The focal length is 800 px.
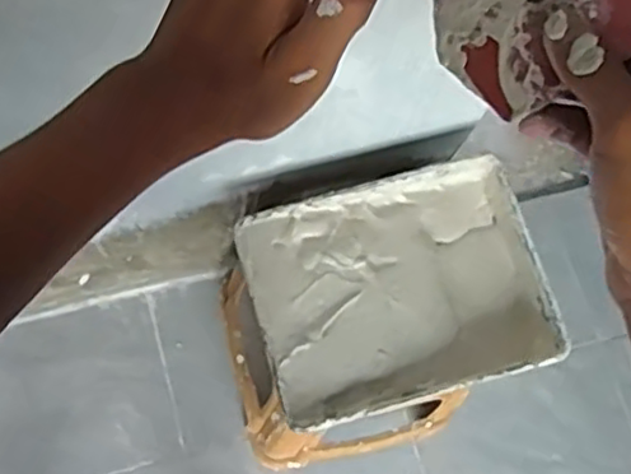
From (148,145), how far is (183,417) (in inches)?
44.91

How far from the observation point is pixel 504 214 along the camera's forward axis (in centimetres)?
106.4

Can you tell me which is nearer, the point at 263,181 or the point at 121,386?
the point at 263,181

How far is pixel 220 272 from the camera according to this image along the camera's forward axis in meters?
1.416

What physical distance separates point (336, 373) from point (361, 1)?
72.2 cm

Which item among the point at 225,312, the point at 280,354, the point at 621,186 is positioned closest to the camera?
the point at 621,186

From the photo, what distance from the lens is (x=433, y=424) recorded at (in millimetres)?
1313

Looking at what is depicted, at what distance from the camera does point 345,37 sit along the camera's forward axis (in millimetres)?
283

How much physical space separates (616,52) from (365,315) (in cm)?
69.2

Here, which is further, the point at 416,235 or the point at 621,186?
the point at 416,235

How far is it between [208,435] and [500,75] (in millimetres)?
1147

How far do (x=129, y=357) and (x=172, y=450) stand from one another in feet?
0.590

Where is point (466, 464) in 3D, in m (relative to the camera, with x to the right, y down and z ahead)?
(0.255, 0.384, 1.361)

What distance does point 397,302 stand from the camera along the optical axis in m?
0.995

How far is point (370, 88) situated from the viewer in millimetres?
873

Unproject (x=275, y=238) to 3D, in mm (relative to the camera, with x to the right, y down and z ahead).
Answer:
(-51, 2, 1003)

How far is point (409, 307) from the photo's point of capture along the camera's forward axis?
995 mm

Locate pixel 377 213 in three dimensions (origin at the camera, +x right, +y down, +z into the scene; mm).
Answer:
(79, -30, 1026)

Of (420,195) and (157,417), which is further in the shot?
(157,417)

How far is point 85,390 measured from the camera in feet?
4.534

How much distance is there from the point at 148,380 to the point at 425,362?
60.7 cm

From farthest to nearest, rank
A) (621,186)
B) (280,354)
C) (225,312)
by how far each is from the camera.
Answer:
(225,312) > (280,354) > (621,186)

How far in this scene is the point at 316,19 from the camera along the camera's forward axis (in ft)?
0.911
